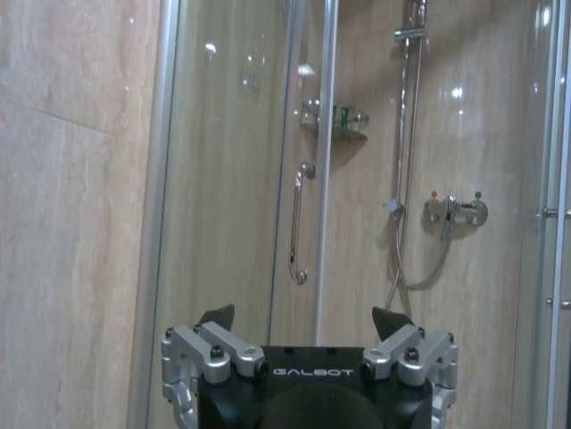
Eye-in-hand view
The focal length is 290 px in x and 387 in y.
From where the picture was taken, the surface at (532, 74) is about 102.2 cm away.
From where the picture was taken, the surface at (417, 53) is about 121.3 cm away.
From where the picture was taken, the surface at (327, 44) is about 49.8 cm away.
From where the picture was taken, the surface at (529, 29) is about 103.6 cm away.
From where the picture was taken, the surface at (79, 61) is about 59.3 cm away.
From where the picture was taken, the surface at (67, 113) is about 58.1 cm away.
